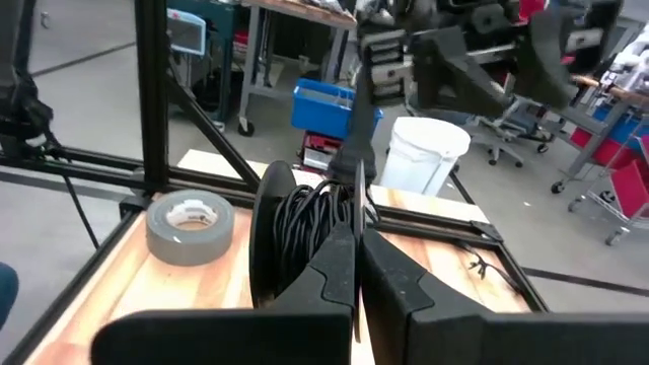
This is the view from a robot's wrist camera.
The width across the wide grey tape roll works out to 0.12 metres.
